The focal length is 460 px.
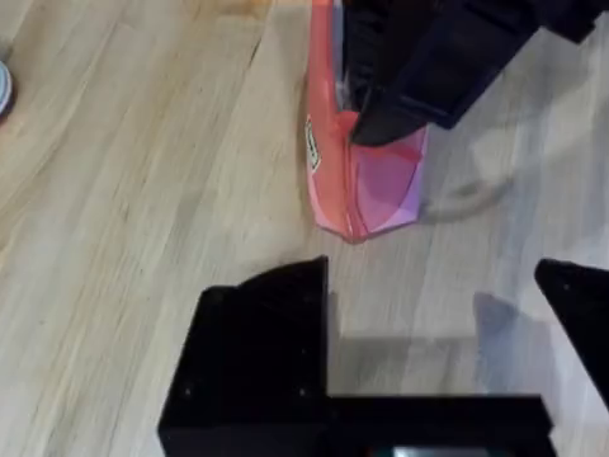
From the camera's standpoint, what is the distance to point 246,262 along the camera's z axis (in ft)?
1.156

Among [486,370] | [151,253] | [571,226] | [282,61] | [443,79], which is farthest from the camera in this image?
[282,61]

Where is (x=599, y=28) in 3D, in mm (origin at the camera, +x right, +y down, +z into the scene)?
(244, -165, 371)

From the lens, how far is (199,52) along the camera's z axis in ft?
1.362

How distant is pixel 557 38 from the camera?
0.374m

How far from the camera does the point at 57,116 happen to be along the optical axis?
0.415 metres

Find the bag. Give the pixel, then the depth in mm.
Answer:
(364, 191), 290 mm

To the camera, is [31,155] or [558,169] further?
[31,155]

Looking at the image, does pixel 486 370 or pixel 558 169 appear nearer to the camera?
pixel 486 370

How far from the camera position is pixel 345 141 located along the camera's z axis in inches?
10.49

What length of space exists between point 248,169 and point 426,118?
21.5 cm

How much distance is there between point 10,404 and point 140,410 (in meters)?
0.098

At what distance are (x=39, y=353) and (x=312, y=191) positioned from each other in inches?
9.27

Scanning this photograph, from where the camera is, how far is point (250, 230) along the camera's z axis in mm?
359

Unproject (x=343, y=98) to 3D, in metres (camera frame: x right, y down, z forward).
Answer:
(0.023, -0.078, 0.277)

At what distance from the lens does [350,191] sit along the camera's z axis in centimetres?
28.5

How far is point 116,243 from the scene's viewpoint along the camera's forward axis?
371 mm
